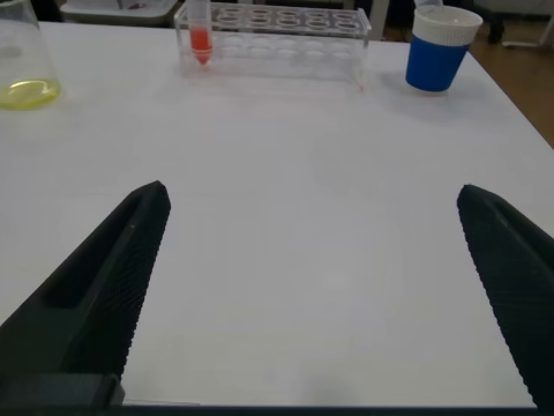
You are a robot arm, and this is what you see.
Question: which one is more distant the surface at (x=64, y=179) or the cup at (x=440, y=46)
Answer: the cup at (x=440, y=46)

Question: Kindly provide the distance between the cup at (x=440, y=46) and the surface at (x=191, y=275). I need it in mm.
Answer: 383 millimetres

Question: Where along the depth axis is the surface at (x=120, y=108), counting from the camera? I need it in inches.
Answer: 17.2 inches

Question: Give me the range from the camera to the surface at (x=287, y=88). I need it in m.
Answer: 0.486 metres

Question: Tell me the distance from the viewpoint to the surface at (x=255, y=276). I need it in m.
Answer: 0.272 metres

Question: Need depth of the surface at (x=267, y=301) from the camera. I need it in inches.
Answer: 10.2 inches

